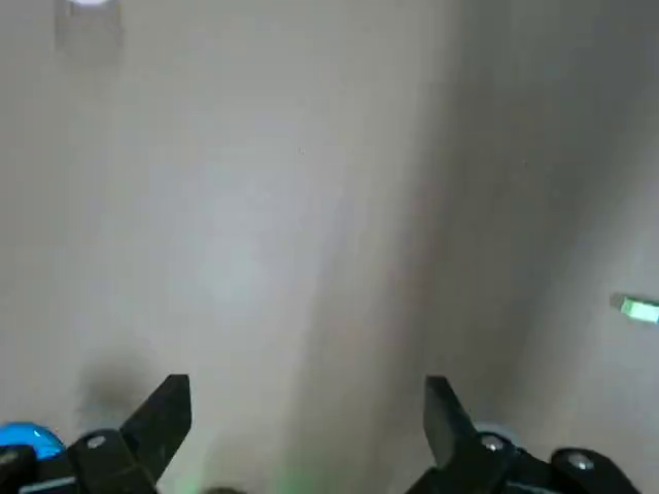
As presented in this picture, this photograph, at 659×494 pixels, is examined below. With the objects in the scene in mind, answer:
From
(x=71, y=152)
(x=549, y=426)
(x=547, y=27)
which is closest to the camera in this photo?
(x=547, y=27)

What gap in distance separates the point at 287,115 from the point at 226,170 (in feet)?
0.365

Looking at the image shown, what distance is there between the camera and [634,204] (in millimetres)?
523

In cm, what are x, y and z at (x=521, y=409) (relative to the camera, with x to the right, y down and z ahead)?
(29.2, 24.0, 60.8)

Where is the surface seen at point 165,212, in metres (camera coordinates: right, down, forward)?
(-0.234, -0.057, 0.562)

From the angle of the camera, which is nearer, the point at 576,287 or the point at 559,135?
the point at 559,135

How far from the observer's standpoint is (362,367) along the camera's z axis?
0.605 meters

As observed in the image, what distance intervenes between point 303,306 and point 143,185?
0.281 metres

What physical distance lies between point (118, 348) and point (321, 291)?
33.4cm

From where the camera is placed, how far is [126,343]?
61.6 centimetres

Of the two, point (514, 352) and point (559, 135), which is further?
point (514, 352)

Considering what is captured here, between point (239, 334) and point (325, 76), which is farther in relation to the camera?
point (239, 334)

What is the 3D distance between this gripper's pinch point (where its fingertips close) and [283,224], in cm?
41.4

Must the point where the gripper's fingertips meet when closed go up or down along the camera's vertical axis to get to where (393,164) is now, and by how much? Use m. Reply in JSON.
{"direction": "up", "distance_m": 0.168}

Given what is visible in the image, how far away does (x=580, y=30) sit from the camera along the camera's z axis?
0.478 m

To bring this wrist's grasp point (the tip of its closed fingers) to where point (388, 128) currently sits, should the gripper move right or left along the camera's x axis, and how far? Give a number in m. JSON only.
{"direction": "right", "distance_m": 0.083}

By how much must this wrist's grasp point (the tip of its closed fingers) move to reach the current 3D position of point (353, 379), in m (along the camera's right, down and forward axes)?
(0.043, 0.143, 0.455)

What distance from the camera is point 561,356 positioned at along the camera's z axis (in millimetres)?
586

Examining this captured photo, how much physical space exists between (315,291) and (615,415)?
0.494 m

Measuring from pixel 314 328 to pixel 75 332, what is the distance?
0.374 m

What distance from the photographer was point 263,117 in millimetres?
524

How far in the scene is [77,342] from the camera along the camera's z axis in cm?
62.0

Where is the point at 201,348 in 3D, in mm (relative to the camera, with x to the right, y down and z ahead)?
(-199, 146, 609)

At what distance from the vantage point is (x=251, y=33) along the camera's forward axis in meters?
0.501

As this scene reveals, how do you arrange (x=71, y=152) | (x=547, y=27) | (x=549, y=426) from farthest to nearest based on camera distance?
(x=549, y=426) > (x=71, y=152) > (x=547, y=27)

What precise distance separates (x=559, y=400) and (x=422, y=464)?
0.237 meters

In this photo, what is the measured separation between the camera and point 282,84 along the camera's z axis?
513mm
